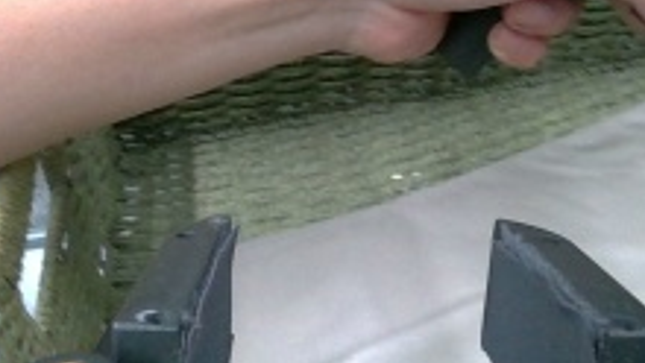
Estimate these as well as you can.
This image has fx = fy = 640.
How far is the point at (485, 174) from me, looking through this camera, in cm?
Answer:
34.8 centimetres or so.
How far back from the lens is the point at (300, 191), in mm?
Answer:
Somewhere near 345 millimetres.
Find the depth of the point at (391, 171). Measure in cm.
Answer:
About 35.3 centimetres.
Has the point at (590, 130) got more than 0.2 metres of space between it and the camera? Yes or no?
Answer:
Yes.
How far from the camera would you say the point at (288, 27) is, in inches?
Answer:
Its depth is about 8.1 inches.
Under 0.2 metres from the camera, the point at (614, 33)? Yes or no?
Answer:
No.
